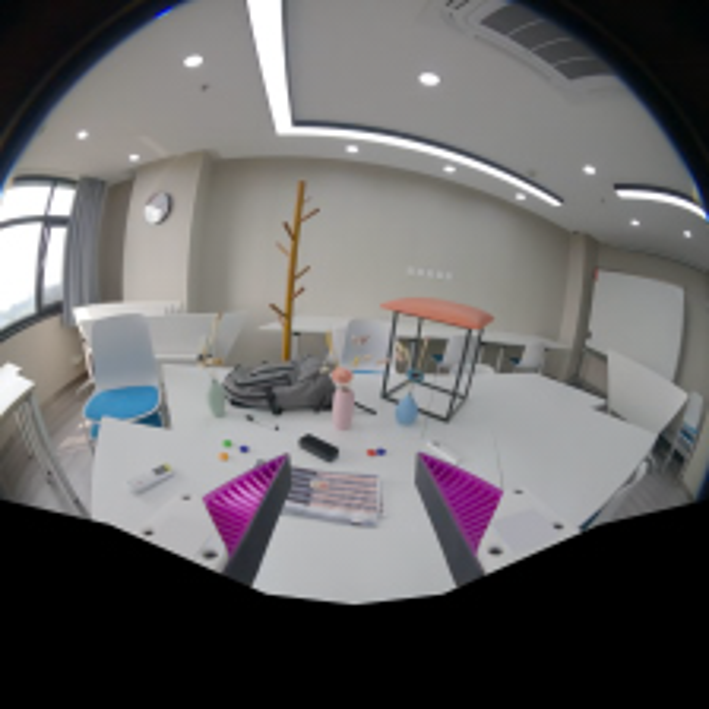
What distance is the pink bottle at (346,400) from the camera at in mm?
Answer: 962
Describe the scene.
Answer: A bright meeting room has white tables and chairs with blue seats, with a clock on the wall and a whiteboard to the right. On the tables are a grey backpack, a few small vases or bottles, an orange-topped stool with a dark frame and various small items. A wooden coat stand rises behind the backpack.
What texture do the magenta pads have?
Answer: The magenta pads are ridged, with rows of parallel lines.
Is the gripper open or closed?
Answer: The gripper is open, with a wide gap between its two fingers.
